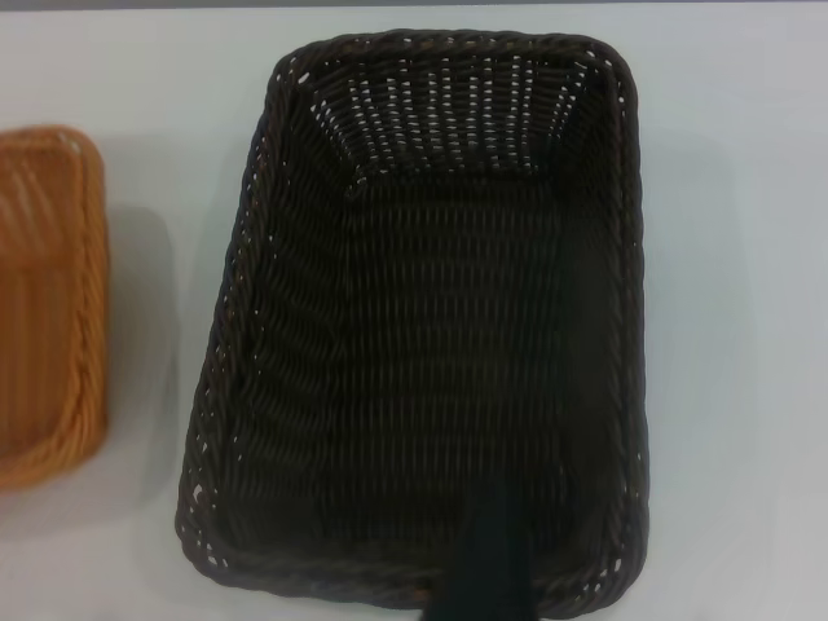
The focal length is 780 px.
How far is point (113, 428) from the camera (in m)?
0.47
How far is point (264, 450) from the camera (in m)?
0.38
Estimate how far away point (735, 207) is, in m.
0.49
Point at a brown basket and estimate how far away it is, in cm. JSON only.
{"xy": [427, 333], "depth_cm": 45.3}
